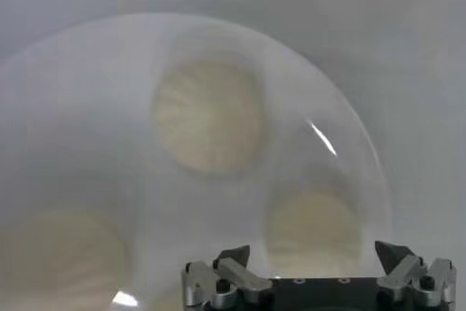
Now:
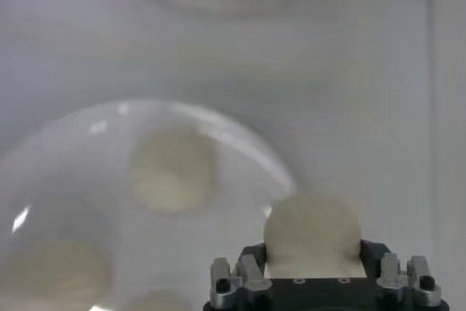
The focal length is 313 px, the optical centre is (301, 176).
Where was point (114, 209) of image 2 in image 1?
[132, 172]
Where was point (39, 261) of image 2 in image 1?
[37, 239]
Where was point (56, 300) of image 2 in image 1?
[62, 290]
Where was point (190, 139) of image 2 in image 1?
[227, 80]
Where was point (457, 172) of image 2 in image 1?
out of view
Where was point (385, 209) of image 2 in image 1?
[462, 175]
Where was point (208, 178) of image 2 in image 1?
[251, 133]
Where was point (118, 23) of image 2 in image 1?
out of view
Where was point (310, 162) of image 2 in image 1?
[374, 115]
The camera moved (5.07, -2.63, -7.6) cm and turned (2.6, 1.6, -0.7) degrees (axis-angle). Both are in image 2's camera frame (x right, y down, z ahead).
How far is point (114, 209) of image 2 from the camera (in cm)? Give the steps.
Match in image 1: (132, 172)
Lens distortion: small
Corrected for the turn = (132, 172) rotated by (-2.6, -1.6, 0.7) degrees = (120, 184)
Disparity in y = 184 − 209 = -25 px
Pixels from centre = 184 − 176 = 8 px
Depth = (focal length × move down − pixels from centre × move ahead) / disparity = (313 × (-2.63) − 8 × (-7.6)) / (-25) = (-823.19 − (-60.8)) / (-25) = -762.39 / (-25) = 30.5 cm
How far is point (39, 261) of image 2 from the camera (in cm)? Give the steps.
Match in image 1: (37, 239)
Lens distortion: small
Corrected for the turn = (37, 239) rotated by (-2.6, -1.6, 0.7) degrees = (18, 252)
Disparity in x = 18 − 39 = -21 px
Pixels from centre = 18 − 301 = -283 px
Depth = (focal length × move right − pixels from centre × move ahead) / disparity = (313 × 5.07 − (-283) × (-7.6)) / (-21) = (1586.91 − 2150.8) / (-21) = -563.89 / (-21) = 26.9 cm
